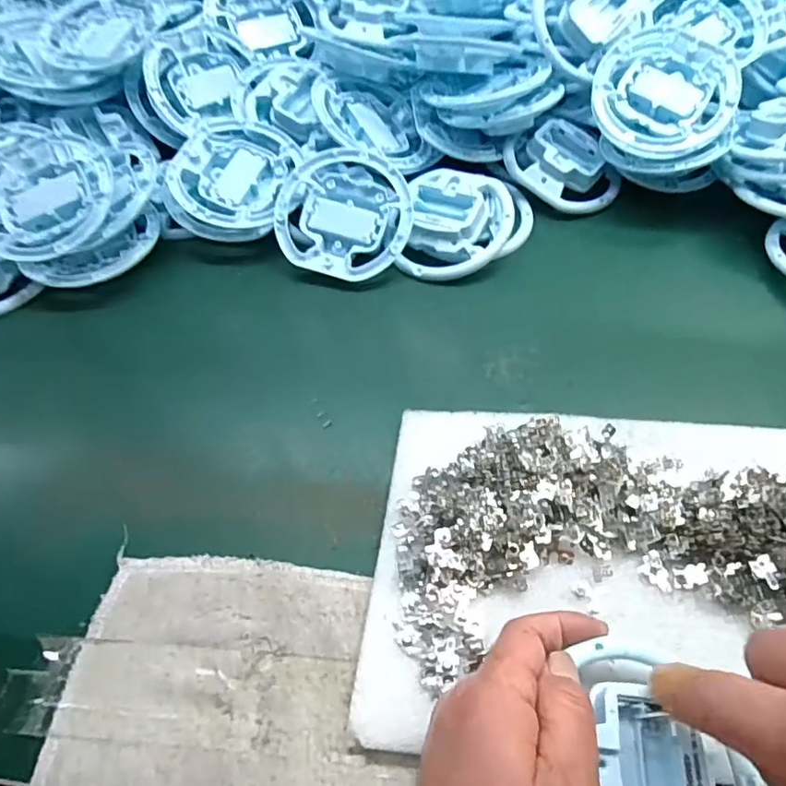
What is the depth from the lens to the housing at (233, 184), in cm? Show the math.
Opposite edges: (167, 166), (296, 166)
True size across the view ~ 10.4 cm
Apparent size = 296 - 167 = 129 px
Focal length ~ 590 px
Distance = focal length * true size / apparent size = 590 * 10.4 / 129 = 47.6 cm
